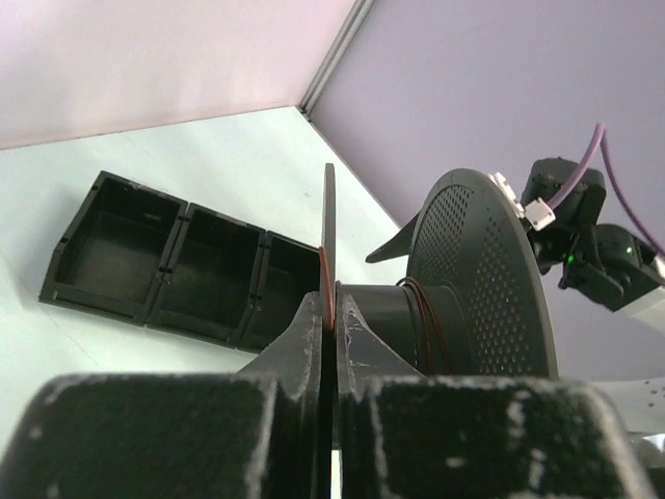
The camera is 0.552 metres above the tabletop.
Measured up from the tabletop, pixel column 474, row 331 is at 0.450 metres.
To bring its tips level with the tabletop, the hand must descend 0.439 metres.
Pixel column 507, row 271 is 0.479 metres above the tabletop.
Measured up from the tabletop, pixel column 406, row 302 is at 0.423 metres.
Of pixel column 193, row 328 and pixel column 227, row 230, pixel column 193, row 328 is lower.
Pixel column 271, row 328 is 0.000 metres above the tabletop.
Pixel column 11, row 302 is 0.000 metres above the tabletop.
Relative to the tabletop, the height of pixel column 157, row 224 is 0.020 metres.
